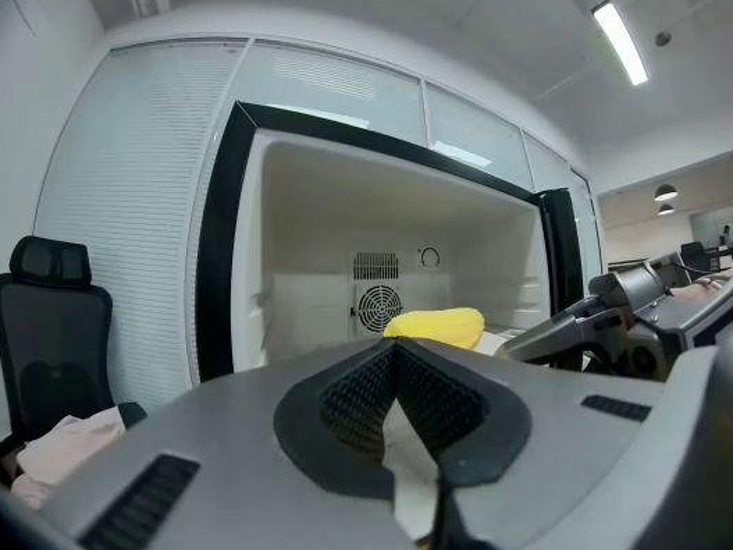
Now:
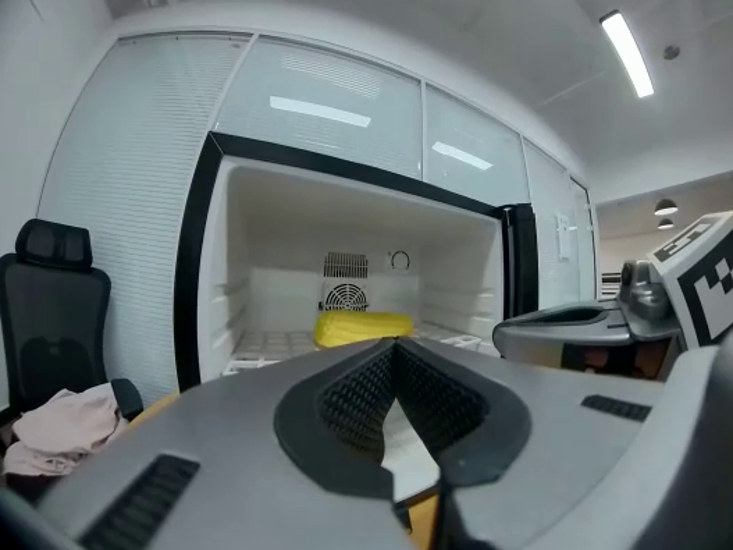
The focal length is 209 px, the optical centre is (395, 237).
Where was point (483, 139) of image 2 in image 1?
[485, 135]
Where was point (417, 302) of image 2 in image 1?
[450, 301]
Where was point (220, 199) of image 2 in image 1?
[254, 184]
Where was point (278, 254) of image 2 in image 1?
[303, 257]
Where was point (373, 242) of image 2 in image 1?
[401, 240]
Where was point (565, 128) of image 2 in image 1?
[561, 120]
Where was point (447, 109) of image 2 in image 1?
[448, 106]
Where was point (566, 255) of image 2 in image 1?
hidden
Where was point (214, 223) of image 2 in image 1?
[250, 212]
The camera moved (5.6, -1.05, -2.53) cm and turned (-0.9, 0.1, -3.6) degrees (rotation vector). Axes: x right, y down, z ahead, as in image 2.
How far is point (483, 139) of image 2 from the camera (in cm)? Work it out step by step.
In image 1: (485, 135)
Lens distortion: too large to triangulate
Depth ≈ 135.1 cm
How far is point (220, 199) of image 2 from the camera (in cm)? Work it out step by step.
In image 1: (254, 184)
Lens distortion: too large to triangulate
Depth ≈ 13.8 cm
